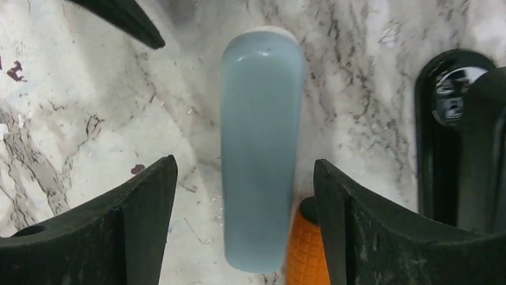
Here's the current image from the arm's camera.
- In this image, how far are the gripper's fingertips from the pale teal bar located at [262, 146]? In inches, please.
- 1.2 inches
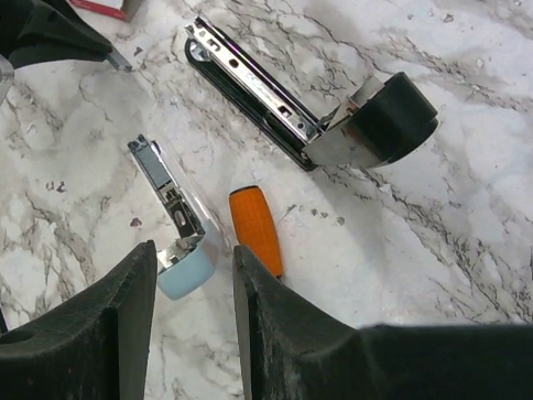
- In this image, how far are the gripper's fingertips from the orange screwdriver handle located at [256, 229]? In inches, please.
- 5.7 inches
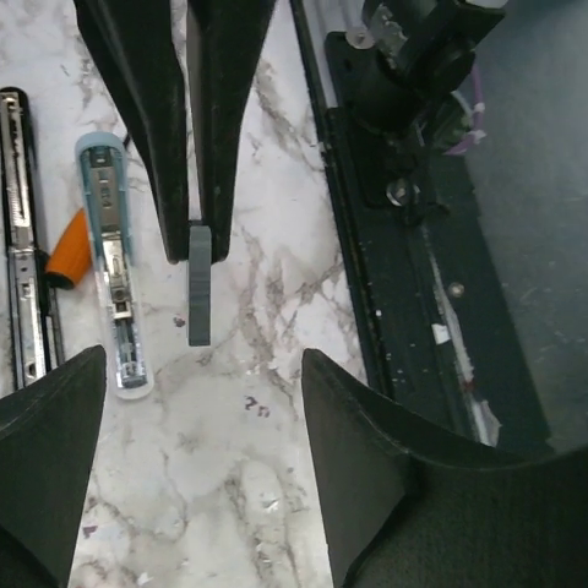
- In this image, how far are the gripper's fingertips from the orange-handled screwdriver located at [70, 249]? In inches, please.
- 8.9 inches
